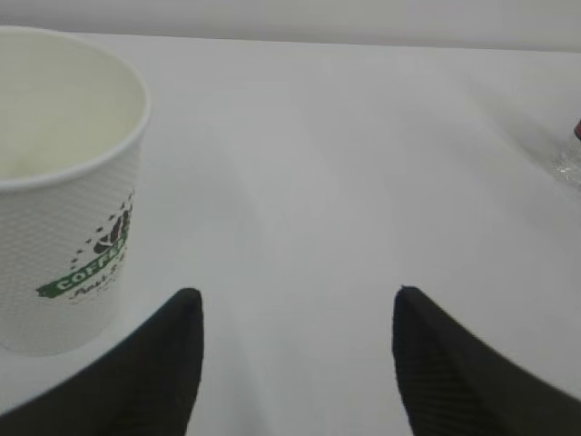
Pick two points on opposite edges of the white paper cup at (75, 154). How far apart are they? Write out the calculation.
True size ≈ 12.7 cm
Edge pixels: (75, 38), (75, 347)
Size in the image = 347 - 38 = 309 px
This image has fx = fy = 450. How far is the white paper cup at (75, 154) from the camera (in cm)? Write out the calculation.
Depth = focal length * true size / size in the image = 450 * 12.7 / 309 = 18.5 cm
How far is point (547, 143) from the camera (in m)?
0.43
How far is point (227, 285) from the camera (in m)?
0.24
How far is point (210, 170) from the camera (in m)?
0.30
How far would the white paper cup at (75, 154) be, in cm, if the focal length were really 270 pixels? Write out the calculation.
Depth = focal length * true size / size in the image = 270 * 12.7 / 309 = 11.1 cm
